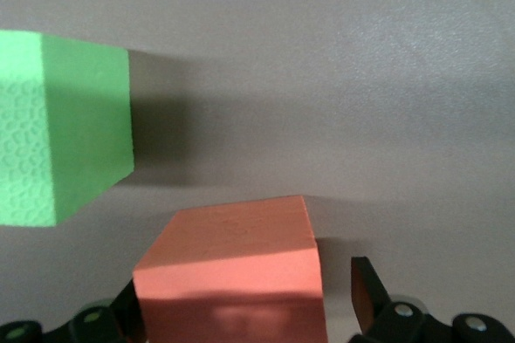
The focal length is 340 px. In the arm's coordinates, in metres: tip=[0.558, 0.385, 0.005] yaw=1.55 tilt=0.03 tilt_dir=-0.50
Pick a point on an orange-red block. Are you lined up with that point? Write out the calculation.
Orange-red block: pixel (232, 266)
Spot straight below the gripper: (259, 263)
Offset right in the picture: about -0.005 m
Offset up in the picture: about 0.027 m
Picture right, in the arm's axes = (cos(yaw), sin(yaw)) = (cos(1.55), sin(1.55)) = (0.021, 1.000)
Picture up, in the arm's axes = (-sin(yaw), cos(yaw)) = (-1.000, 0.021)
Move = offset right * picture right + offset up * picture up = -0.005 * (0.021, 1.000) + 0.027 * (-1.000, 0.021) = (-0.027, -0.004) m
New position = tip + move = (0.558, 0.385) + (-0.027, -0.004) = (0.531, 0.381) m
Length of the move = sqrt((-0.027)^2 + (-0.004)^2) = 0.027 m
Lined up (within 0.02 m)? 0.027 >= 0.02, so no
